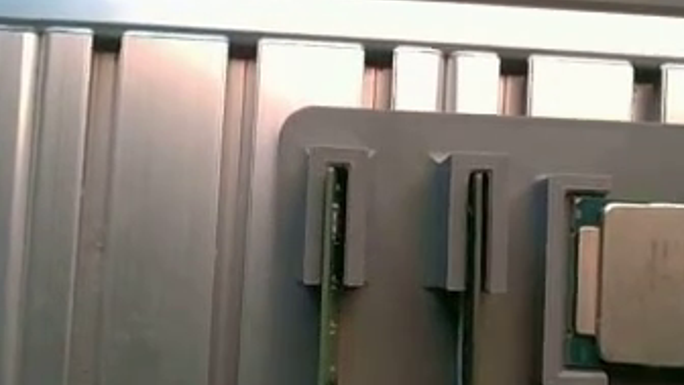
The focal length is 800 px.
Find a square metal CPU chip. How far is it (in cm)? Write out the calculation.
Location: (670, 257)
Opposite edges: (667, 367), (672, 204)
Size in the image = sqrt((672 - 667)**2 + (367 - 204)**2) = 163 px
True size ~ 4.3 cm
Depth = focal length * true size / size in the image = 800 * 4.3 / 163 = 21.1 cm
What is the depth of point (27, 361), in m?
0.228
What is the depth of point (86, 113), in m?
0.234
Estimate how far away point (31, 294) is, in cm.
23.0
